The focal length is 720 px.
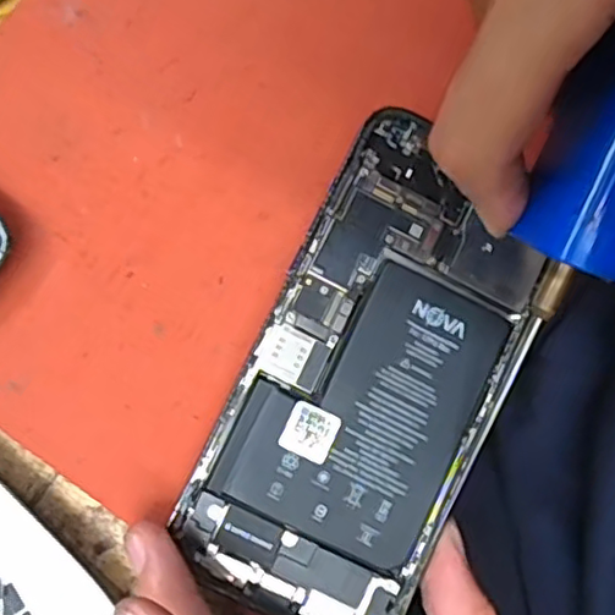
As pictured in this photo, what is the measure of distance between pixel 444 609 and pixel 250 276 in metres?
0.120

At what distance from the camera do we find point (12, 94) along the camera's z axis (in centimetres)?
25.2

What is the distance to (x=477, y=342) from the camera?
23.7 cm

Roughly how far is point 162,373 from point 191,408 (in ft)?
0.051

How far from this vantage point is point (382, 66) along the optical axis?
0.256 m

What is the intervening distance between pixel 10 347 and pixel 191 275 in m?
0.065

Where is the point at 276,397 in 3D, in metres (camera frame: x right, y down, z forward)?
(-0.010, 0.028, 0.225)

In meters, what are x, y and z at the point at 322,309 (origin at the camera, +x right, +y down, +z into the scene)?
(0.005, 0.001, 0.229)

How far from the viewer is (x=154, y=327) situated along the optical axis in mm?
242

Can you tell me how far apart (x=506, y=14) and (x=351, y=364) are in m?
0.117

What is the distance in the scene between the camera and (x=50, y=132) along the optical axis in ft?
0.824

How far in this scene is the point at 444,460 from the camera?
23.4 centimetres

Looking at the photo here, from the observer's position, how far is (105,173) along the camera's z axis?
0.249 meters

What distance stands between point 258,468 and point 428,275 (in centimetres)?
8.2

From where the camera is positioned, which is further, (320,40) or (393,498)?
(320,40)

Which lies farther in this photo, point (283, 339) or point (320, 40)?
point (320, 40)

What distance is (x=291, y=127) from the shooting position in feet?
0.831

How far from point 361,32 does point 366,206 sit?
0.237 feet

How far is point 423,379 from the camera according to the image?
0.233 meters

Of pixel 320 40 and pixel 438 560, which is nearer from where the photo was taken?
pixel 438 560

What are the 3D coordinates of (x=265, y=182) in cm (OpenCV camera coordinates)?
(-1.5, -4.4, 25.0)
